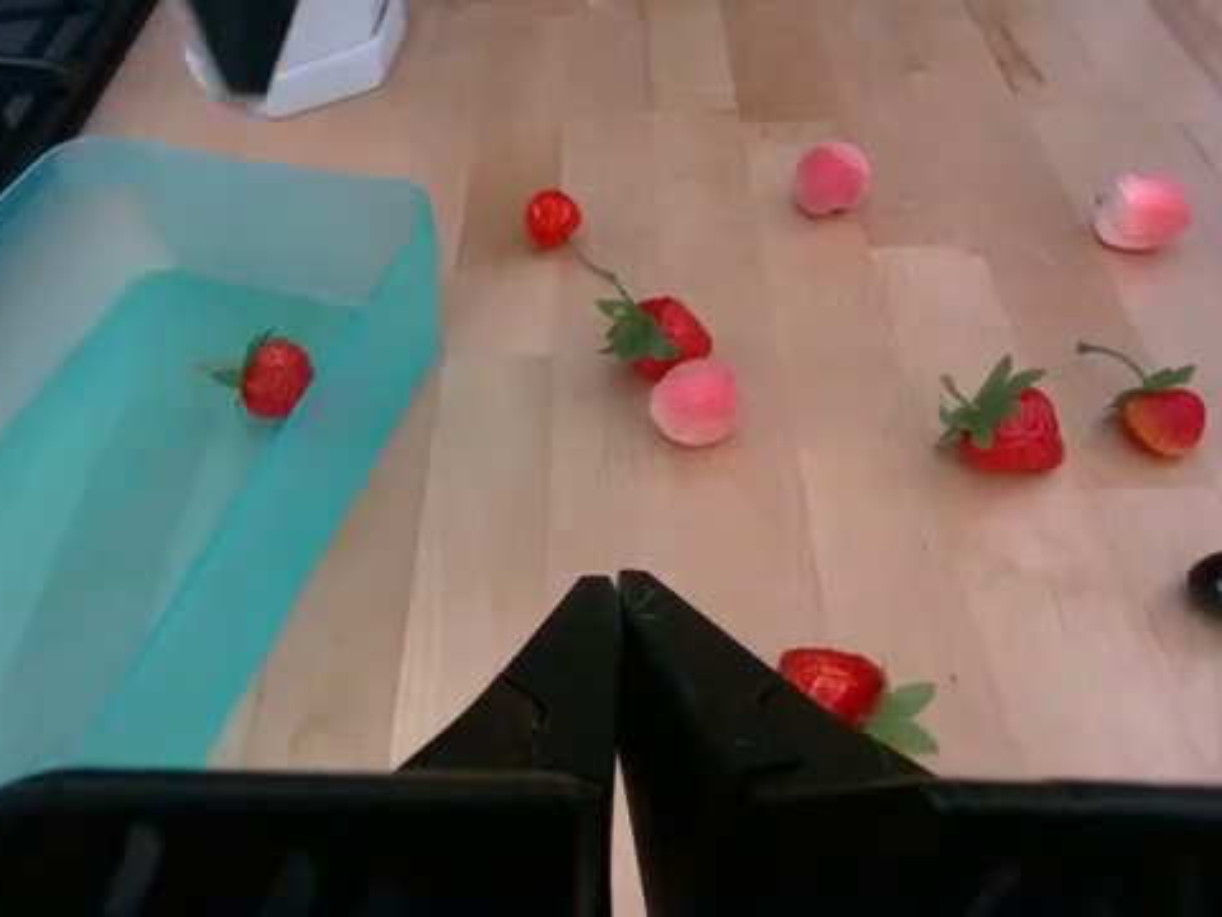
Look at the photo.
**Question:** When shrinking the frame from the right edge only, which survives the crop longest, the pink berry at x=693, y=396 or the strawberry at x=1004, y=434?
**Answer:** the pink berry

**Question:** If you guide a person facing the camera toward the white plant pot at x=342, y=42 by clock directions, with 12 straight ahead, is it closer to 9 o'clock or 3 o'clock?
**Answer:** 3 o'clock

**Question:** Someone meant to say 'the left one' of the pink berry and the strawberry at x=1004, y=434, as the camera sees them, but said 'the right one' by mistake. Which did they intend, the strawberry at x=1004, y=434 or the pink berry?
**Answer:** the pink berry

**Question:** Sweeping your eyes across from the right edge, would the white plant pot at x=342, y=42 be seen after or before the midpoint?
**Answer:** after

